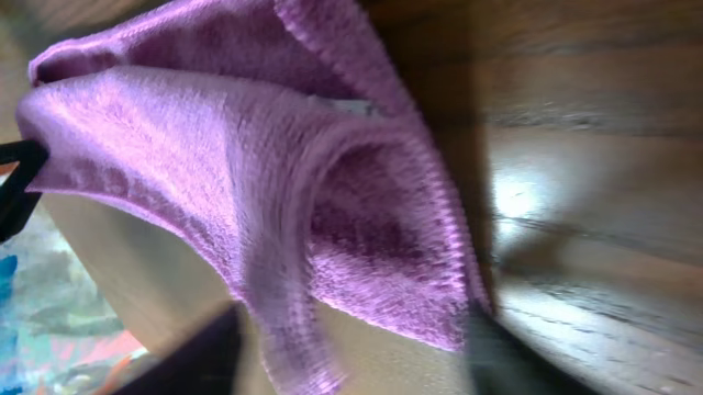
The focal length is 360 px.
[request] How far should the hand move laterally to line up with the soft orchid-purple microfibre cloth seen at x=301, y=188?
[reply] Left: 11 mm
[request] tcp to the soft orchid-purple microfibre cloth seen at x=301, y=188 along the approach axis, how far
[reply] 7 mm
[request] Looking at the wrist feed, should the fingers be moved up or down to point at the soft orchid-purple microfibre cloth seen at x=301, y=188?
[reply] Up
